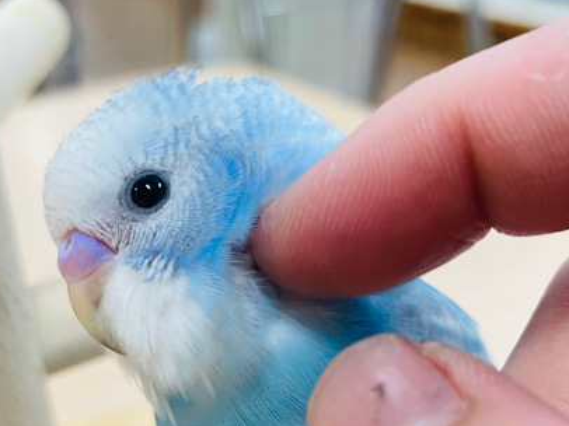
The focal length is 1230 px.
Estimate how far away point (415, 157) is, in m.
0.133
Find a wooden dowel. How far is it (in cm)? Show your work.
Position in the image: (60, 328)
Opposite edges: (42, 285), (74, 365)
Apparent size = √((74 − 42)² + (365 − 285)²) = 86 px
Actual size ≈ 1.2 cm
Depth = focal length × actual size ÷ apparent size = 1230 × 1.2 ÷ 86 = 17.2 cm
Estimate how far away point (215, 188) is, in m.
0.133
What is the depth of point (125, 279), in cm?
13.1
